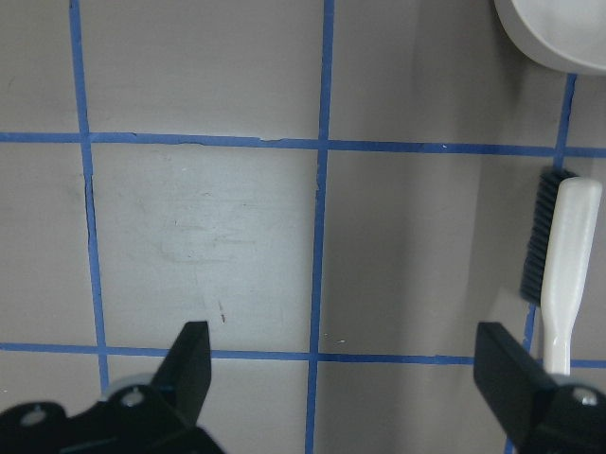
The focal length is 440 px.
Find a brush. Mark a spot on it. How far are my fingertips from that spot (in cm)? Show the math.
Where the fingertips would meet: pixel (342, 332), depth ≈ 15.9 cm
Brush: pixel (556, 264), depth ≈ 41.7 cm
Ahead = object depth - fingertip depth = 41.7 - 15.9 = 25.8 cm
Right of the fingertips ≈ 22.0 cm
Down from the fingertips ≈ -0.2 cm
Total distance = √(ahead² + right² + down²) = √(25.8² + 22.0² + (-0.2)²) = 33.9 cm
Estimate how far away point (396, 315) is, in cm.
48.6
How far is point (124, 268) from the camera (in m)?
0.47
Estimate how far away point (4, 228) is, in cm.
46.1
